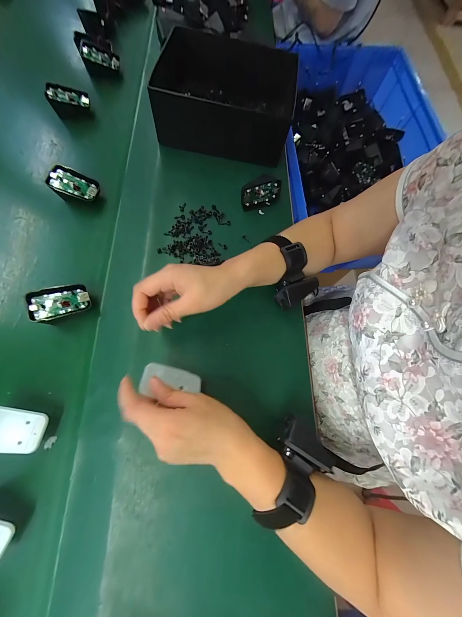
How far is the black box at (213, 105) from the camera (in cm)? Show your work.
Edge pixels: (149, 80), (294, 110)
Actual size ≈ 28.3 cm
Size in pixels = √((294 − 149)² + (110 − 80)²) = 148 px
Focal length ≈ 230 px
Distance from the camera = focal length × actual size ÷ size in pixels = 230 × 28.3 ÷ 148 = 44.0 cm
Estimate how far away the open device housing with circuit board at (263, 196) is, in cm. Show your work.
Edge pixels: (240, 197), (280, 190)
Actual size ≈ 7.1 cm
Size in pixels = √((280 − 240)² + (197 − 190)²) = 41 px
Distance from the camera = focal length × actual size ÷ size in pixels = 230 × 7.1 ÷ 41 = 39.8 cm
